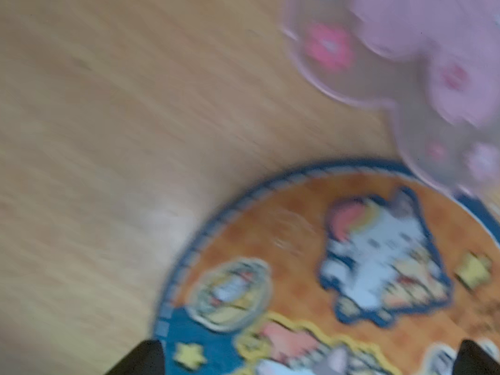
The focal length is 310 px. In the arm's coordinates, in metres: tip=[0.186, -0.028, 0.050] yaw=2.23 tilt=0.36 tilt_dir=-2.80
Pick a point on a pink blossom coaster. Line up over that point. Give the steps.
Pink blossom coaster: pixel (468, 31)
Where the gripper would land: (281, 281)
Gap right in the picture ≈ 0.081 m
Gap up in the picture ≈ 0.101 m
Picture right, in the arm's axes = (cos(yaw), sin(yaw)) = (cos(2.23), sin(2.23)) = (-0.612, 0.790)
Picture up, in the arm's axes = (-sin(yaw), cos(yaw)) = (-0.790, -0.612)
Move = gap right * picture right + gap up * picture up = 0.081 * (-0.612, 0.790) + 0.101 * (-0.790, -0.612) = (-0.129, 0.002) m
Goal = tip + move = (0.186, -0.028) + (-0.129, 0.002) = (0.057, -0.026) m
Length of the move = sqrt((-0.129)^2 + 0.002^2) = 0.129 m
Lined up before the move (within 0.02 m)? 0.129 >= 0.02, so no
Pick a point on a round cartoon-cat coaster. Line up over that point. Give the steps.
Round cartoon-cat coaster: pixel (351, 284)
Where the gripper would land: (281, 281)
Gap right in the picture ≈ 0.032 m
Gap up in the picture ≈ -0.003 m
Picture right, in the arm's axes = (cos(yaw), sin(yaw)) = (cos(2.23), sin(2.23)) = (-0.612, 0.790)
Picture up, in the arm's axes = (-sin(yaw), cos(yaw)) = (-0.790, -0.612)
Move = gap right * picture right + gap up * picture up = 0.032 * (-0.612, 0.790) + (-0.003) * (-0.790, -0.612) = (-0.017, 0.027) m
Goal = tip + move = (0.186, -0.028) + (-0.017, 0.027) = (0.169, -0.001) m
Length of the move = sqrt((-0.017)^2 + 0.027^2) = 0.032 m
Lined up before the move (within 0.02 m)? 0.032 >= 0.02, so no
